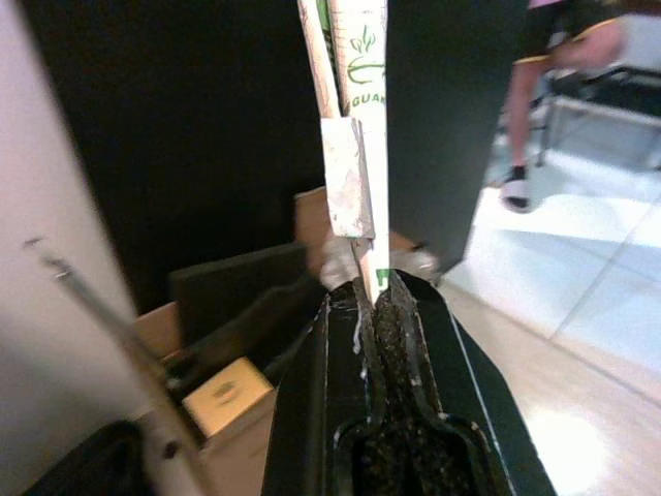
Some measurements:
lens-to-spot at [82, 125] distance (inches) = 16
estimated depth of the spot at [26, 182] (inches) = 19
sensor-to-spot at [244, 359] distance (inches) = 22
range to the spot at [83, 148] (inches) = 16
